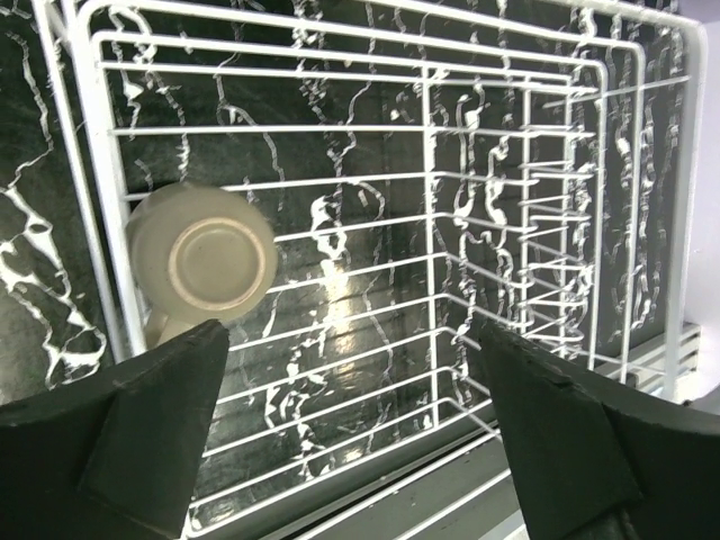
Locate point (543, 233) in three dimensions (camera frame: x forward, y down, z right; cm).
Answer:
(41.6, -3.9, 17.3)

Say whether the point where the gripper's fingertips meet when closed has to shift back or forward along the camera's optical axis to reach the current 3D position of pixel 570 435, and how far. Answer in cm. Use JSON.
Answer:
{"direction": "back", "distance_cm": 6.0}

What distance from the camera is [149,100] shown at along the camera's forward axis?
228mm

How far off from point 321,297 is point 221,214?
13.0 centimetres

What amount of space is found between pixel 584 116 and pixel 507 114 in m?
0.120

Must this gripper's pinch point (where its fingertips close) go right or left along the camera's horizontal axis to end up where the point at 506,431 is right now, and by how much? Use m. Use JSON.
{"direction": "right", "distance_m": 0.044}

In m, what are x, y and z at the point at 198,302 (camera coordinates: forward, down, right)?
(0.184, 0.012, -0.069)

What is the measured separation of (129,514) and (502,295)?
0.367 m

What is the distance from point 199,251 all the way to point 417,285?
203 mm

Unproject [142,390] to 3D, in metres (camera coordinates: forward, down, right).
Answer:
(0.090, 0.024, -0.045)

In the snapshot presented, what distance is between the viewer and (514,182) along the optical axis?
386 mm

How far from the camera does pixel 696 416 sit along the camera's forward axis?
0.246 feet

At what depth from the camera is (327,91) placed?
28.3 centimetres

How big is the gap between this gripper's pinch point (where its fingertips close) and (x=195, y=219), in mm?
83

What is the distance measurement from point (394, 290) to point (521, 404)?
0.222 metres

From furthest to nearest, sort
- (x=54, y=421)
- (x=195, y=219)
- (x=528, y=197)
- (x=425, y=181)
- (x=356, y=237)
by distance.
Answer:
(x=528, y=197)
(x=425, y=181)
(x=356, y=237)
(x=195, y=219)
(x=54, y=421)

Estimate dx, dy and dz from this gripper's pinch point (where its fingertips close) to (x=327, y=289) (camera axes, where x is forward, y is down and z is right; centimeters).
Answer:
(15.4, -0.9, -2.1)

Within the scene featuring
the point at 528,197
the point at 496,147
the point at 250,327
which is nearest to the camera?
the point at 250,327

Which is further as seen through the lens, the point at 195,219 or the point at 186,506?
the point at 195,219

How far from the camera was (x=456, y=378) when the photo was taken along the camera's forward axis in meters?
0.388

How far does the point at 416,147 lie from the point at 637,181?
34.4cm

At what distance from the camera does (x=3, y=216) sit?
0.661ft

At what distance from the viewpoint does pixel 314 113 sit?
0.280 metres

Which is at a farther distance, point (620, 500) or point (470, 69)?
point (470, 69)

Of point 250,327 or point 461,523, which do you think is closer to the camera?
point 250,327

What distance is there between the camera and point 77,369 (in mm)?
226

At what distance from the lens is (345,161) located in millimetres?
297
